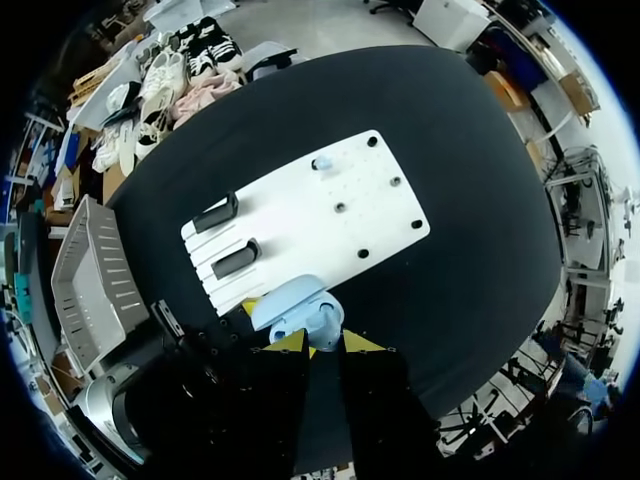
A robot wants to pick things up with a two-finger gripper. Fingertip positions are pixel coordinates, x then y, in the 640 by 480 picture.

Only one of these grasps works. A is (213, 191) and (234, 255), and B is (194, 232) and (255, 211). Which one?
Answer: B

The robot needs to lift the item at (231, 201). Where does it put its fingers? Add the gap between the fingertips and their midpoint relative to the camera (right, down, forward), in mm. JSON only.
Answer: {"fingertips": [[216, 201], [228, 231]], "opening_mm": 43, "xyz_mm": [-125, -43, 233]}

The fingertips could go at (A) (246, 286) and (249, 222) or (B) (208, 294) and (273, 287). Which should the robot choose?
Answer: A

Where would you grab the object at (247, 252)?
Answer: [[233, 243], [249, 275]]

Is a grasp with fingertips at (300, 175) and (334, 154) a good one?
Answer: Yes

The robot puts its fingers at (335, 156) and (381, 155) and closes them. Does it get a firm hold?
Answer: No

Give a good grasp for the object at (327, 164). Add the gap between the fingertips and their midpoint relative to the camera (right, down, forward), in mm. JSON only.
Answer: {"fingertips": [[306, 167], [339, 170]], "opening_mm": 39, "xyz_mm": [-2, -98, 237]}

